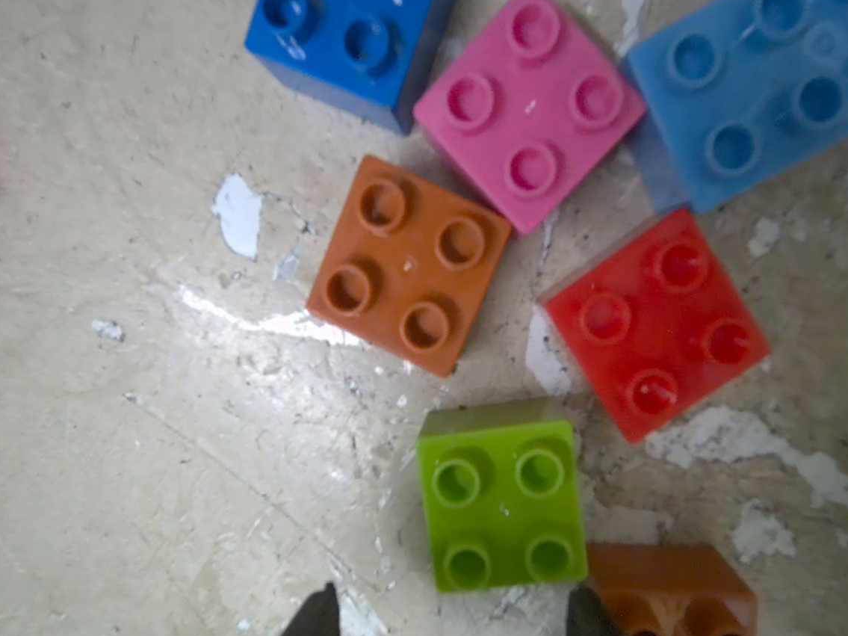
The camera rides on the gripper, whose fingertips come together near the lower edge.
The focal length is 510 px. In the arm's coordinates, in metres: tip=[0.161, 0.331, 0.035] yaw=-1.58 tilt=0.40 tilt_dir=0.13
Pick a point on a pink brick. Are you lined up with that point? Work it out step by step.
Pink brick: pixel (533, 105)
Spot straight below the gripper: (453, 602)
Error right in the image ≈ 0.014 m
Error up in the image ≈ 0.090 m
Image right, in the arm's axes = (cos(yaw), sin(yaw)) = (cos(-1.58), sin(-1.58)) = (-0.009, -1.000)
Image up, in the arm's axes = (-sin(yaw), cos(yaw)) = (1.000, -0.009)
Move = error right × image right + error up × image up = 0.014 × (-0.009, -1.000) + 0.090 × (1.000, -0.009) = (0.090, -0.015) m
New position = tip + move = (0.161, 0.331) + (0.090, -0.015) = (0.251, 0.316) m
Distance to move = √(0.090² + (-0.015)²) = 0.091 m
Lined up (within 0.02 m)? 0.091 ≥ 0.02, so no
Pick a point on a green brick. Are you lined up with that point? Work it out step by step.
Green brick: pixel (493, 454)
Spot straight below the gripper: (453, 602)
Error right in the image ≈ 0.008 m
Error up in the image ≈ 0.028 m
Image right, in the arm's axes = (cos(yaw), sin(yaw)) = (cos(-1.58), sin(-1.58)) = (-0.009, -1.000)
Image up, in the arm's axes = (-sin(yaw), cos(yaw)) = (1.000, -0.009)
Move = error right × image right + error up × image up = 0.008 × (-0.009, -1.000) + 0.028 × (1.000, -0.009) = (0.028, -0.008) m
New position = tip + move = (0.161, 0.331) + (0.028, -0.008) = (0.189, 0.323) m
Distance to move = √(0.028² + (-0.008)²) = 0.029 m
Lined up (within 0.02 m)? 0.029 ≥ 0.02, so no
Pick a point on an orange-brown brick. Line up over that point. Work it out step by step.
Orange-brown brick: pixel (414, 255)
Spot straight below the gripper: (453, 602)
Error right in the image ≈ -0.009 m
Error up in the image ≈ 0.064 m
Image right, in the arm's axes = (cos(yaw), sin(yaw)) = (cos(-1.58), sin(-1.58)) = (-0.009, -1.000)
Image up, in the arm's axes = (-sin(yaw), cos(yaw)) = (1.000, -0.009)
Move = error right × image right + error up × image up = -0.009 × (-0.009, -1.000) + 0.064 × (1.000, -0.009) = (0.064, 0.008) m
New position = tip + move = (0.161, 0.331) + (0.064, 0.008) = (0.225, 0.339) m
Distance to move = √(0.064² + 0.008²) = 0.064 m
Already lined up (within 0.02 m)? 0.064 ≥ 0.02, so no
